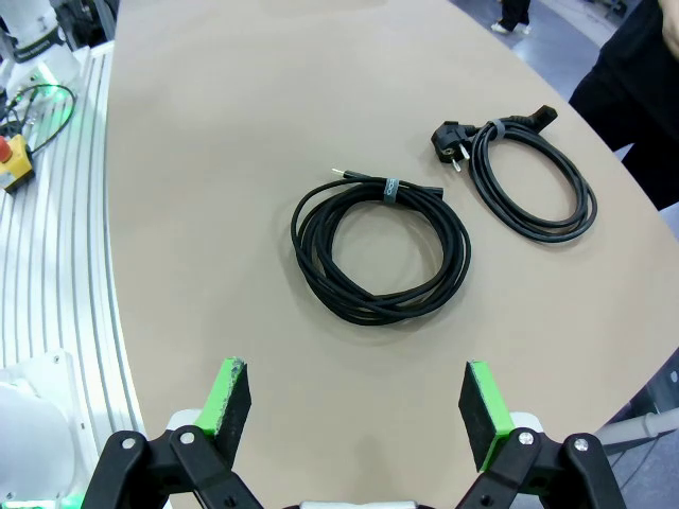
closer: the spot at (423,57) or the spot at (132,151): the spot at (132,151)
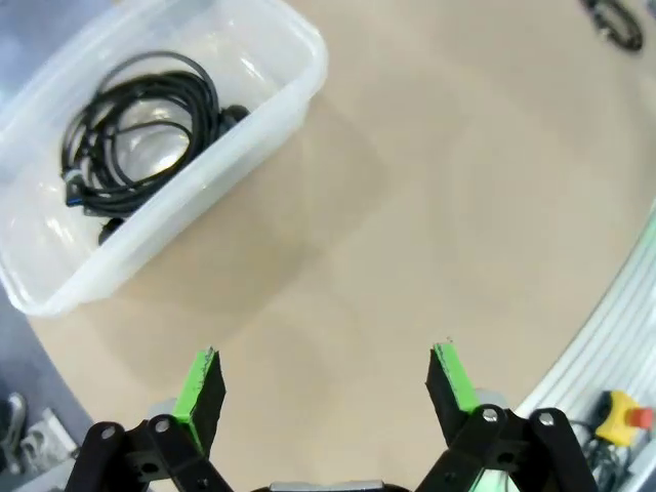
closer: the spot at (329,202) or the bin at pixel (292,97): the bin at pixel (292,97)
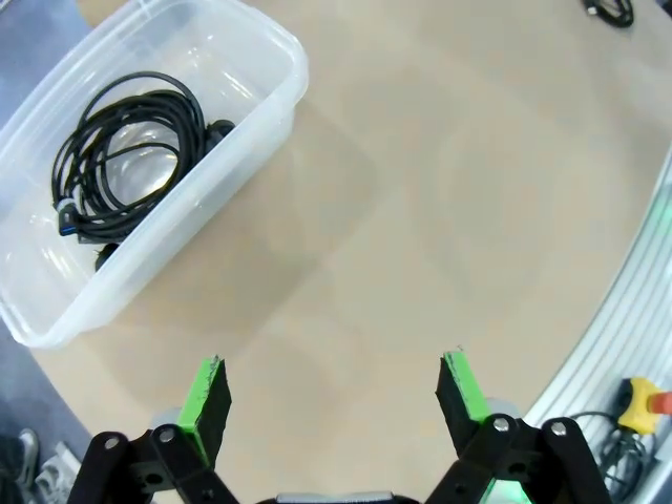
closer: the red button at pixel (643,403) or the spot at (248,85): the spot at (248,85)
